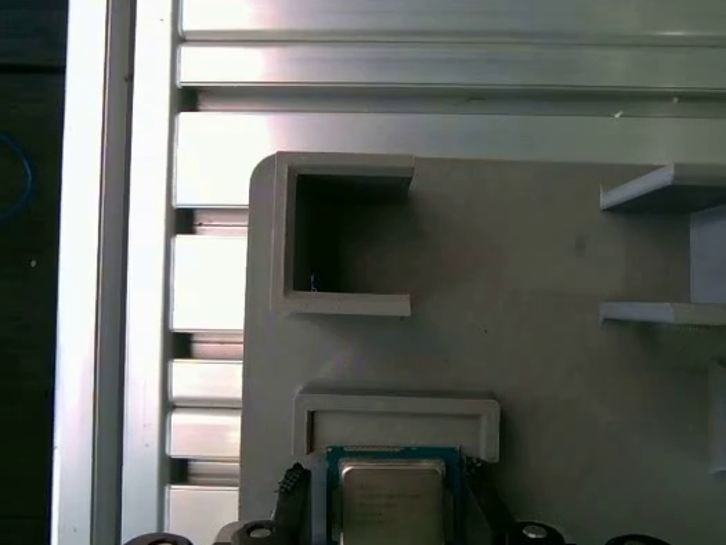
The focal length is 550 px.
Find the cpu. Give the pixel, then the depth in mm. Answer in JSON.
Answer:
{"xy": [389, 519], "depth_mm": 143}

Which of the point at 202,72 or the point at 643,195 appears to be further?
the point at 202,72

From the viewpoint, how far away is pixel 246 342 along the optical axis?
165 mm

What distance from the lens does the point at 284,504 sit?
12.7 cm

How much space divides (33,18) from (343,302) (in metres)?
1.221

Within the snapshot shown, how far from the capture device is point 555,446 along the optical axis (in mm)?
164

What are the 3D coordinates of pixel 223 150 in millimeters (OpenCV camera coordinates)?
(-45, -39, 175)

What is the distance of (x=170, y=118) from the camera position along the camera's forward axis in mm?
176

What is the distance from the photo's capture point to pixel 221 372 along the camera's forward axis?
0.172m

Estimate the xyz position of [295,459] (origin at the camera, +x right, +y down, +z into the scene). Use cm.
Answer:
(-1.9, 5.4, 15.6)

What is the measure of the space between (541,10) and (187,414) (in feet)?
0.566

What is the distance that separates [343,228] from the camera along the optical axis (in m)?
0.167

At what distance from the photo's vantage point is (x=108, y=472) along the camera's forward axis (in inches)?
6.81

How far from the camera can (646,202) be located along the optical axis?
152 millimetres

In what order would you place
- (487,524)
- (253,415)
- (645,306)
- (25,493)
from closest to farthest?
1. (487,524)
2. (645,306)
3. (253,415)
4. (25,493)

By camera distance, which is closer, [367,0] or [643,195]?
[643,195]

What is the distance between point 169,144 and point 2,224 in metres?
1.064

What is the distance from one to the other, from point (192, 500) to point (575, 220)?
147 millimetres
